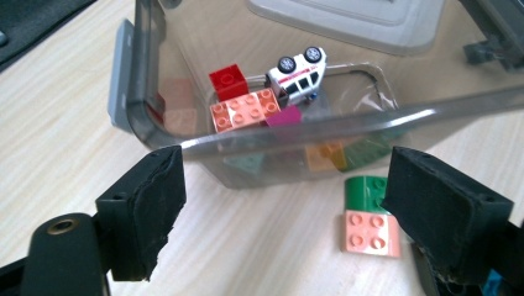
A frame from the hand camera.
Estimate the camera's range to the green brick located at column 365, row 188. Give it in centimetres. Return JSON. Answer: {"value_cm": 22.7}
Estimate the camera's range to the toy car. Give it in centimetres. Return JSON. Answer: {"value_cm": 25.2}
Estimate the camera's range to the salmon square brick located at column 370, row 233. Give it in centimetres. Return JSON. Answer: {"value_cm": 21.1}
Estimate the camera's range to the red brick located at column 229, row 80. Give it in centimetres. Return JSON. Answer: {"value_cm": 27.7}
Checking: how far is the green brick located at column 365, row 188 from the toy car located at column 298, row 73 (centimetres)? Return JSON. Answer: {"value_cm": 12.0}
